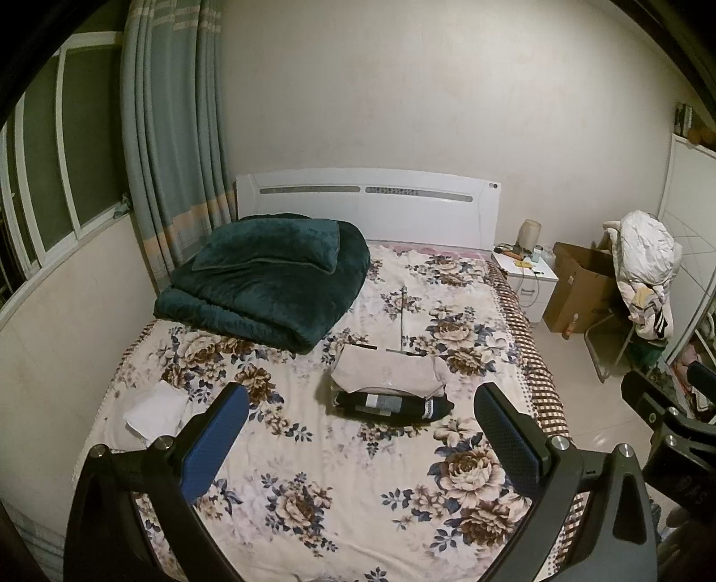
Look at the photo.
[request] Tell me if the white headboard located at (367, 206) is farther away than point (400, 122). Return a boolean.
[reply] true
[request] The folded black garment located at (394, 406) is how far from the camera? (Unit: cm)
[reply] Roughly 73.4 cm.
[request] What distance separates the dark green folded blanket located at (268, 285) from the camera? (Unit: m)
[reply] Roughly 1.037 m from the viewpoint.
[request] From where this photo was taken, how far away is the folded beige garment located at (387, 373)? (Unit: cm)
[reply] It's roughly 77.8 cm from the lens.
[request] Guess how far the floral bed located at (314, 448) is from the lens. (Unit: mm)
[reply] Depth: 704 mm.
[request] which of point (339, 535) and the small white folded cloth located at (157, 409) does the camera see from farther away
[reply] The small white folded cloth located at (157, 409) is more distant.
